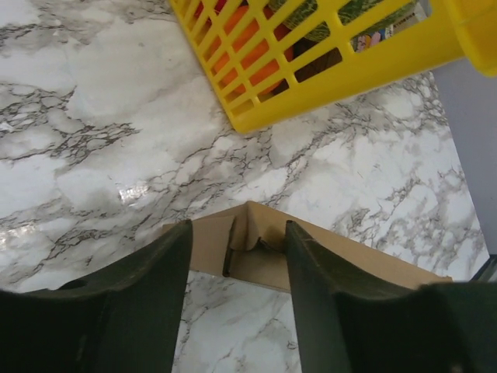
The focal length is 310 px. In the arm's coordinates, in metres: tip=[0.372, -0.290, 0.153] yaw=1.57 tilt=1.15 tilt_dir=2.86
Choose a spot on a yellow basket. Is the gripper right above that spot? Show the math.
Yellow basket: at (460, 29)
Spot straight below the gripper: (226, 230)
Error right in the image ~ 0.045 m
Error up in the image ~ 0.069 m
Image right, in the arm's axes = (cos(yaw), sin(yaw)) = (cos(1.57), sin(1.57)) = (0.001, 1.000)
Image up, in the arm's axes = (-sin(yaw), cos(yaw)) = (-1.000, 0.001)
Move = error right * image right + error up * image up = 0.045 * (0.001, 1.000) + 0.069 * (-1.000, 0.001) = (-0.069, 0.045) m
Goal = tip + move = (0.372, -0.290) + (-0.069, 0.045) = (0.303, -0.245) m
Length of the move = sqrt((-0.069)**2 + 0.045**2) = 0.082 m
Lined up (within 0.02 m)? 0.082 >= 0.02, so no
